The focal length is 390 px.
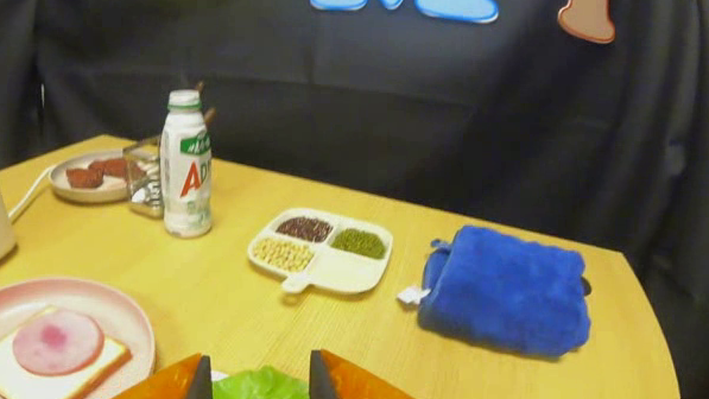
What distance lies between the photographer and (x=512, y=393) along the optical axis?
0.30 meters

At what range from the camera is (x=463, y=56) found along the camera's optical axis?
2.174 feet

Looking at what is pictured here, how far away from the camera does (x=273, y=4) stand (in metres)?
0.69

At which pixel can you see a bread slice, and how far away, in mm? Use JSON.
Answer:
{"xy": [29, 390], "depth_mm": 178}

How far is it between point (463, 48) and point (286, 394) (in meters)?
0.68

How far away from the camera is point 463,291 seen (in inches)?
14.30

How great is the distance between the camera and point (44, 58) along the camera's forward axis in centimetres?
84.3

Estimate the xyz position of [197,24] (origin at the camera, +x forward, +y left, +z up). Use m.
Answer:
(0.737, 0.327, 0.457)

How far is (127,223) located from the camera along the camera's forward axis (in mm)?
484

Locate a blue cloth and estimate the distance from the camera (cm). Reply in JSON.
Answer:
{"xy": [505, 289], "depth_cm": 36.7}

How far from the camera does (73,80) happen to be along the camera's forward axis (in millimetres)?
855

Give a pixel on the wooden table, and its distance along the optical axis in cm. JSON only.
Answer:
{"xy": [208, 296], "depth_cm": 37.7}

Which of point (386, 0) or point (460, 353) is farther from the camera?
point (386, 0)

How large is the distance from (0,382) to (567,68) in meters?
0.94

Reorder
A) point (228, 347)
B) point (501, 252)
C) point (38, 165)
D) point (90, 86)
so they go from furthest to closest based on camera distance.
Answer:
point (90, 86)
point (38, 165)
point (501, 252)
point (228, 347)

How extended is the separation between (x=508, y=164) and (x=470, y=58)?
0.24 m

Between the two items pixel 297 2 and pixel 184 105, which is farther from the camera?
pixel 297 2

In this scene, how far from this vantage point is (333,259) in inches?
17.75

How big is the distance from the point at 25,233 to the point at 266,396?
434mm

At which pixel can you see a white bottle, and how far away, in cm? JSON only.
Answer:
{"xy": [185, 171], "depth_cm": 43.4}

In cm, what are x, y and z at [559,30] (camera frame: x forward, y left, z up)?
(60.5, -41.9, 36.1)

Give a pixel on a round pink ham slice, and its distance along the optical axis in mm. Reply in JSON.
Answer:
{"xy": [57, 341], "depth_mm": 231}
